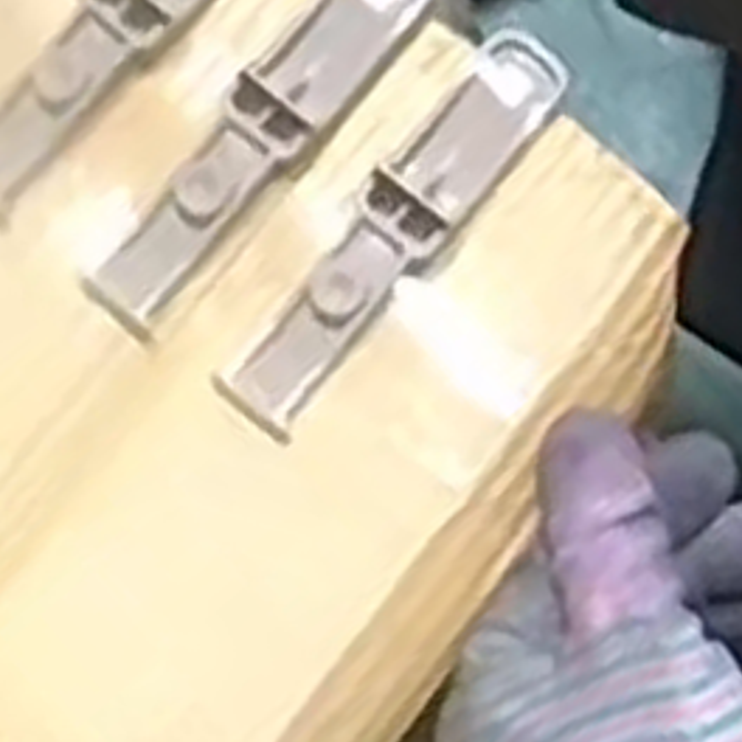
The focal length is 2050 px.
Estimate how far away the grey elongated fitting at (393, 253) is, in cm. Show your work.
Opposite edges: (543, 46), (244, 415)
Actual size ≈ 10.2 cm
Size in pixels = sqrt((543 - 244)^2 + (415 - 46)^2) = 475 px
Distance = focal length * actual size / size in pixels = 2050 * 10.2 / 475 = 44.0 cm
